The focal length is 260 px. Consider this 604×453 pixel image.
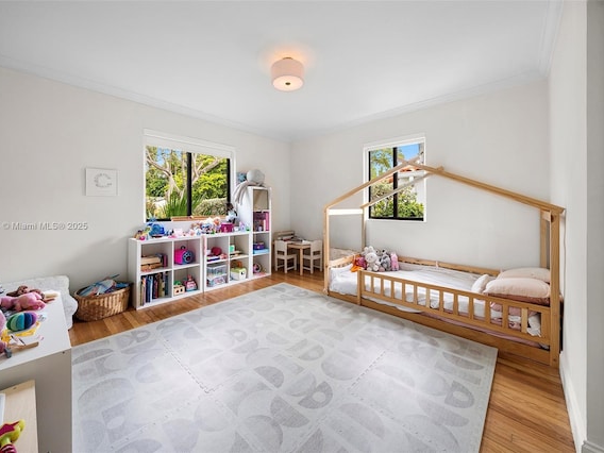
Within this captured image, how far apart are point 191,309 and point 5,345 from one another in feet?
6.77

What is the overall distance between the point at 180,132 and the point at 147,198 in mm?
1052

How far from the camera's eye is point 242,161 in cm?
453

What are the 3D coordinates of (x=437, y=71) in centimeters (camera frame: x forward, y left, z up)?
(277, -141, 161)

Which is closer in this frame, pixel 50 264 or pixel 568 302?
pixel 568 302

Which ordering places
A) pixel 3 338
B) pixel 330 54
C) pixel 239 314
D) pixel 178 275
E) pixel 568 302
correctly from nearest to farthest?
1. pixel 3 338
2. pixel 568 302
3. pixel 330 54
4. pixel 239 314
5. pixel 178 275

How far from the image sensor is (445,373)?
188 centimetres

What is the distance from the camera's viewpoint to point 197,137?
385 cm

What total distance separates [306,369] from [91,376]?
1511 millimetres

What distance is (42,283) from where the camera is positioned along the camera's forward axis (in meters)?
2.50

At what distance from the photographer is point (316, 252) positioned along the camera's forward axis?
190 inches

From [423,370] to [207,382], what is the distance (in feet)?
5.02

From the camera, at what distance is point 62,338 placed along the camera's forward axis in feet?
3.56

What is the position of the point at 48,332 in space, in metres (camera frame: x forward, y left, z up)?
(1.13, 1.16, -0.48)

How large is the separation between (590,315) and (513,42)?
2.34 m

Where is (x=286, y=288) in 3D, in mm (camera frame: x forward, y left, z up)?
(3733, 233, -900)

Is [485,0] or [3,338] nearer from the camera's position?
[3,338]

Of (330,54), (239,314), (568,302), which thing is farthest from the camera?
(239,314)

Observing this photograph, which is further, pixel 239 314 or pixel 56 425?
pixel 239 314

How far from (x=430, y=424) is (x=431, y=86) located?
3273 millimetres

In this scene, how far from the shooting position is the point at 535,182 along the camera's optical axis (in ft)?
9.64

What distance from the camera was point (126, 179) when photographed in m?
3.21

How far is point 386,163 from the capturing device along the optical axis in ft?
13.7
